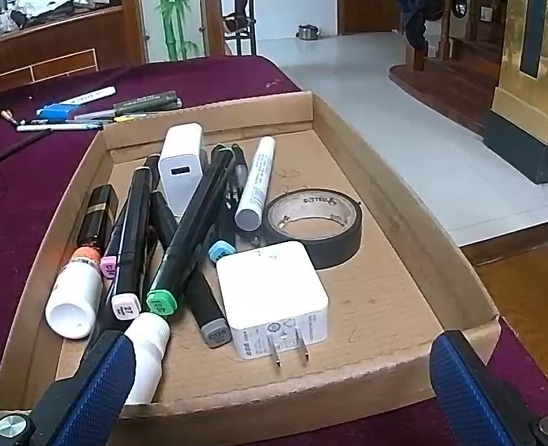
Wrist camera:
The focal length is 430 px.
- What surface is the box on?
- A dark maroon cloth
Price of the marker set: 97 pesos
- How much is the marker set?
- 97 pesos
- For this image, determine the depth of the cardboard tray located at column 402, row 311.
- 0.203 m.
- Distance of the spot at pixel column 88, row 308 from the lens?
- 0.195 m.
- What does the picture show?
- A shallow cardboard box holding markers, a roll of black tape and a white plug adapter sits on a dark maroon cloth in a room, with gripper fingers at the bottom edge.
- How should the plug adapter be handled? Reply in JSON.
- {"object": "white plug adapter", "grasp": "hold the sides of the body", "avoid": "pressing on or bending the metal prongs"}
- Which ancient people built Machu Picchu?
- The Inca
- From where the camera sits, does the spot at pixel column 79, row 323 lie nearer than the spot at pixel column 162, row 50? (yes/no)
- Yes.
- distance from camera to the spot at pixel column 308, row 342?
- 0.190 m.
